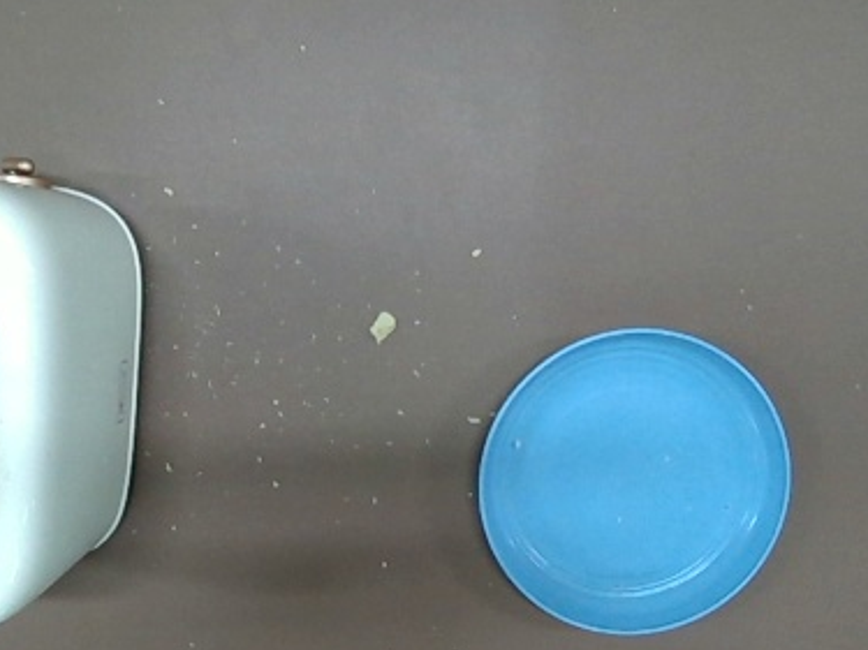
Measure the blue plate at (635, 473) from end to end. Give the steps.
Real size ≈ 19.6 cm
Edges: (480, 481), (788, 481)
Size in pixels = 788 - 480 = 308 px
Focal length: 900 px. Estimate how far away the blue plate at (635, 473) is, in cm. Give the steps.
Distance from the camera = focal length × real size / size in pixels = 900 × 19.6 / 308 = 57.3 cm
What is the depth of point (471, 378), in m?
0.576
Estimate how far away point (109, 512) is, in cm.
54.0
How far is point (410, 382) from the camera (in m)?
0.576
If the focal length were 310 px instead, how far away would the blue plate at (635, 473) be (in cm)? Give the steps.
Distance from the camera = focal length × real size / size in pixels = 310 × 19.6 / 308 = 19.7 cm
